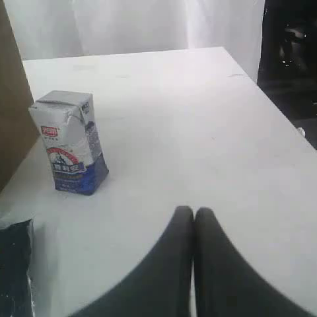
do i go right to grab the nearby small white-blue carton at (70, 141)?
a: Yes
b: No
b
How far ahead along the tool axis is the nearby small white-blue carton at (70, 141) from the TCP?
a: 196 millimeters
b: 133 millimeters
a
